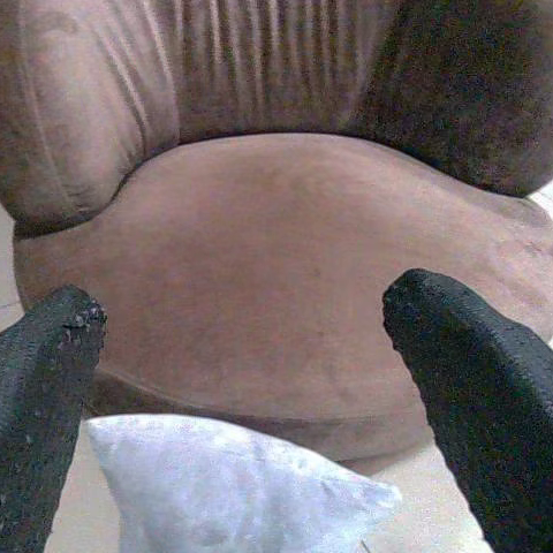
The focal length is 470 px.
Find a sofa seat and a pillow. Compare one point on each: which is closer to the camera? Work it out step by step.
Sofa seat: at (301, 252), depth ≈ 57.0 cm
Pillow: at (233, 497), depth ≈ 41.9 cm
Compare the depths: 41.9 < 57.0
Closer to the camera: pillow
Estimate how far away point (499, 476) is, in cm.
6.8
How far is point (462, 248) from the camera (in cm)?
60.8
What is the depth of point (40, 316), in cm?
8.4
